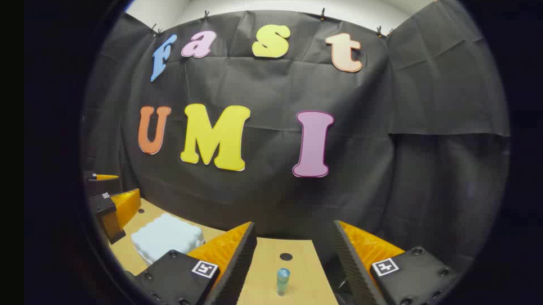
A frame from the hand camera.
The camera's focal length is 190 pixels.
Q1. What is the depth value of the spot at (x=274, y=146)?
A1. Its depth is about 80.2 cm.

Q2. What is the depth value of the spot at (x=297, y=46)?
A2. Its depth is about 78.6 cm.

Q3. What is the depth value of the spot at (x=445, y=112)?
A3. Its depth is about 48.2 cm.

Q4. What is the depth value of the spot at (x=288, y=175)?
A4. Its depth is about 81.1 cm.

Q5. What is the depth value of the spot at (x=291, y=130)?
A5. Its depth is about 79.7 cm.

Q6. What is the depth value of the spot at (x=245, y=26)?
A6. Its depth is about 76.9 cm.

